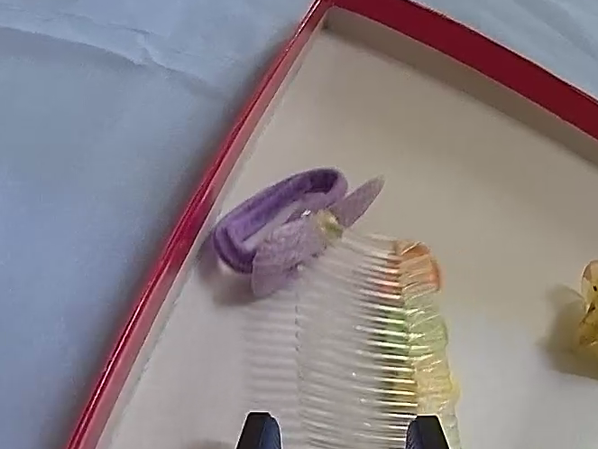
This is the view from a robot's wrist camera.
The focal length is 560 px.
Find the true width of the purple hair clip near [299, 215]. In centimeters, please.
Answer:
2.3 centimeters.
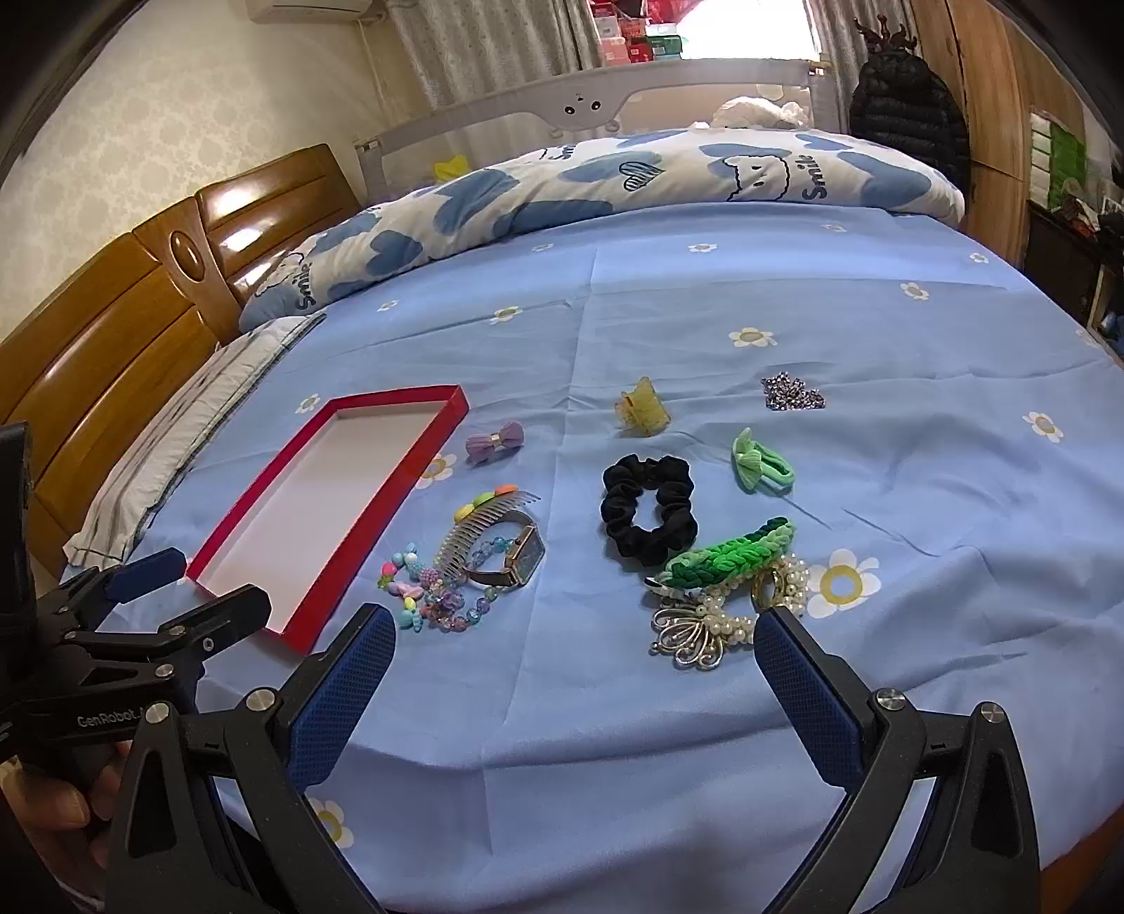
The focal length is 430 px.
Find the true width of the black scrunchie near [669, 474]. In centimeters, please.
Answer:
5.4 centimeters.
